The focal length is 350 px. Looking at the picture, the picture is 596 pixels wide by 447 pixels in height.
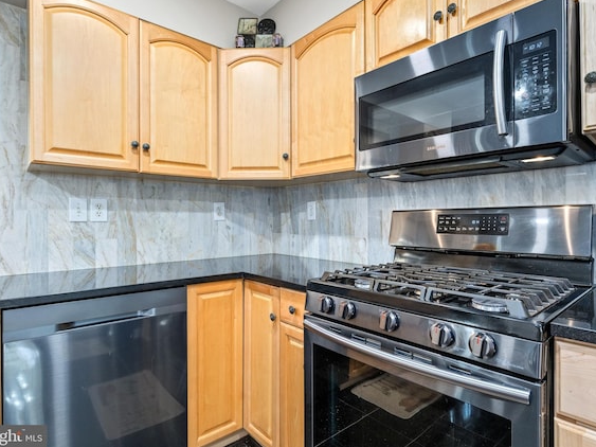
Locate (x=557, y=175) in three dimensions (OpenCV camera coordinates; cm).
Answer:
(95, -18, 126)

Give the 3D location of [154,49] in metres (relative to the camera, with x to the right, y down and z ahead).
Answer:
(-0.70, -0.85, 1.76)

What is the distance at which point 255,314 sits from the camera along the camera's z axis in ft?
5.72

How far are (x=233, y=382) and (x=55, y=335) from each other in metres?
0.83

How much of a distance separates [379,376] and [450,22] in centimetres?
123

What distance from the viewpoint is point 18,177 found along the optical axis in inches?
67.5

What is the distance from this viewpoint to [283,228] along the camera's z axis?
8.17ft

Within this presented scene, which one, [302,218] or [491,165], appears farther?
[302,218]

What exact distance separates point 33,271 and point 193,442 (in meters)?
1.11

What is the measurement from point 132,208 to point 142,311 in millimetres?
729

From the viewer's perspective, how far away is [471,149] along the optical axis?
1.13 meters

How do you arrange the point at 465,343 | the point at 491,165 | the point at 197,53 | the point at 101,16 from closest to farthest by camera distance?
the point at 465,343 → the point at 491,165 → the point at 101,16 → the point at 197,53

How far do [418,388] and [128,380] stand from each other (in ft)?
3.82

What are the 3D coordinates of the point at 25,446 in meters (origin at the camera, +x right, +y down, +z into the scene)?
(-0.95, 0.78, 1.28)

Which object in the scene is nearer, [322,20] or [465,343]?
[465,343]

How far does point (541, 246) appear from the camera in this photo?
124 centimetres

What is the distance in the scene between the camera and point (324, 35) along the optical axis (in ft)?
5.63

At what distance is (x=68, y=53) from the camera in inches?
61.1

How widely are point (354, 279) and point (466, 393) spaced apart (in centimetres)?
51

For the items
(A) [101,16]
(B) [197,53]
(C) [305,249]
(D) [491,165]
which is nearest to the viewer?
(D) [491,165]

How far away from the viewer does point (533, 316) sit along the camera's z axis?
81cm

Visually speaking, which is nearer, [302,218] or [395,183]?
[395,183]

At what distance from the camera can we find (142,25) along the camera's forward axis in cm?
173
